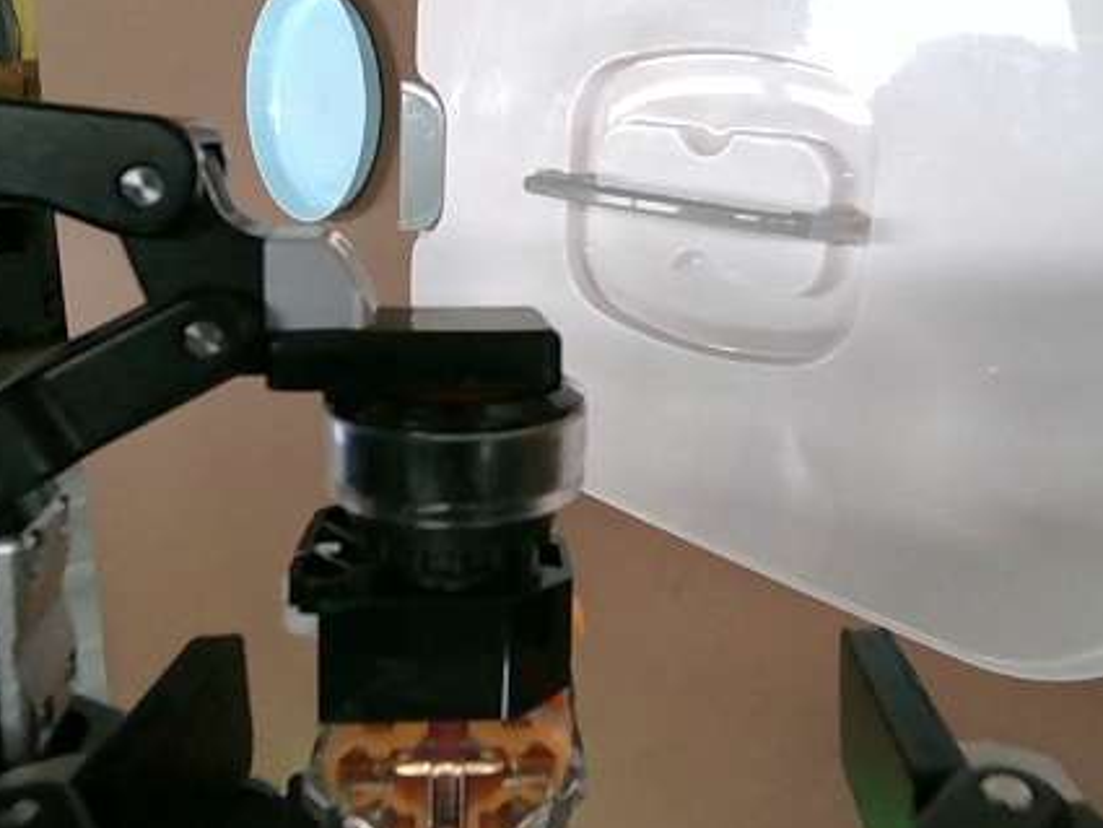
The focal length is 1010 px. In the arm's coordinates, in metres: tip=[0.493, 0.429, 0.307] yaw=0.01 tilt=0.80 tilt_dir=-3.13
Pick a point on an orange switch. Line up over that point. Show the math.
Orange switch: pixel (439, 554)
Spot straight below the gripper: (544, 650)
Offset right in the image ≈ 0.005 m, ignoring height (the point only appears left of the landing spot because of the viewpoint)
Offset up in the image ≈ 0.024 m
Image right, in the arm's axes = (cos(yaw), sin(yaw)) = (cos(0.01), sin(0.01)) = (1.000, 0.010)
Image up, in the arm's axes = (-sin(yaw), cos(yaw)) = (-0.010, 1.000)
Move = offset right * image right + offset up * image up = 0.005 * (1.000, 0.010) + 0.024 * (-0.010, 1.000) = (0.005, 0.024) m
Target = tip + move = (0.493, 0.429) + (0.005, 0.024) = (0.498, 0.453) m
Distance to move = sqrt(0.005^2 + 0.024^2) = 0.025 m
Lined up already (within 0.02 m)? 0.025 >= 0.02, so no
